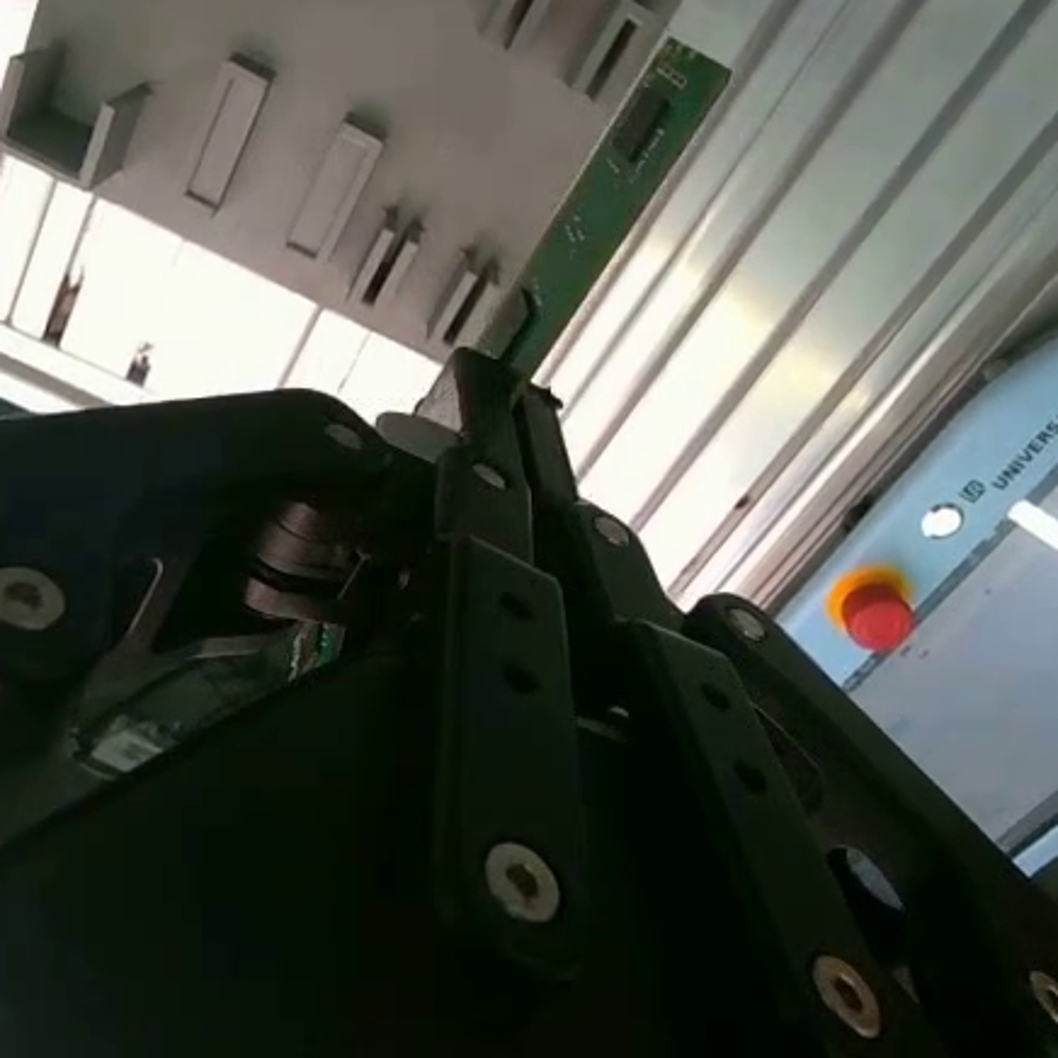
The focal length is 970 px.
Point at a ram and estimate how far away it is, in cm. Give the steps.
Location: (617, 171)
Endpoints: (502, 353), (701, 54)
Apparent size = sqrt((701 - 502)**2 + (353 - 54)**2) = 359 px
Actual size ~ 6.0 cm
Depth = focal length * actual size / apparent size = 970 * 6.0 / 359 = 16.2 cm
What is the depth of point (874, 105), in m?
0.366
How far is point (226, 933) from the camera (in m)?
0.061
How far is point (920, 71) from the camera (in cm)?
35.9
